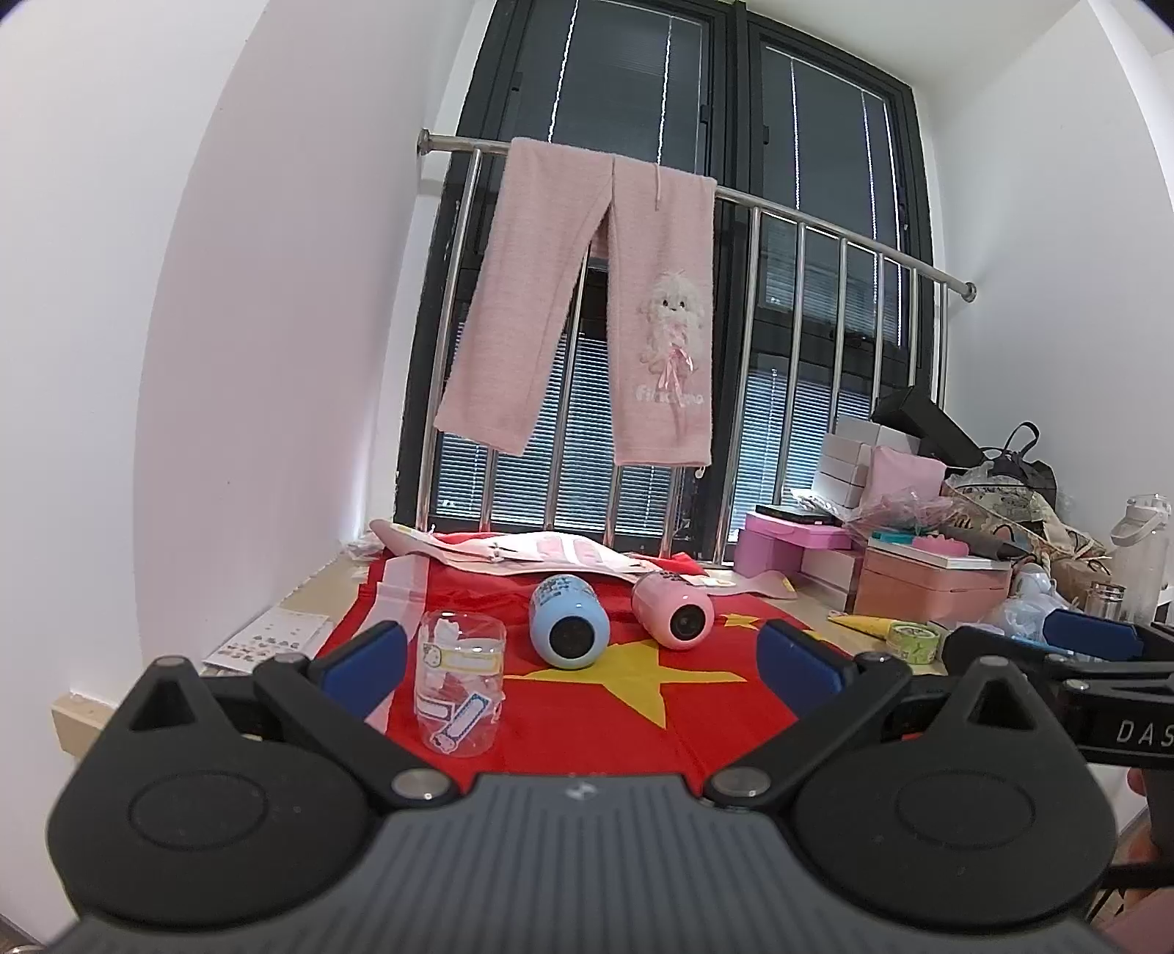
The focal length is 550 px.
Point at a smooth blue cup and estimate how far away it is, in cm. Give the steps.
Pixel: (564, 620)
Edge pixels: (528, 622), (610, 622)
Span in pixels = 610 - 528 = 82 px
Actual span ~ 8.4 cm
Depth = focal length * actual span / span in pixels = 550 * 8.4 / 82 = 56.3 cm
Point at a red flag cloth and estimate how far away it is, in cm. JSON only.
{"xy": [587, 704], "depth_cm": 46.8}
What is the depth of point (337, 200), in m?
0.60
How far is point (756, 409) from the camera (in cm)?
128.5
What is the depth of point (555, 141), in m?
1.19
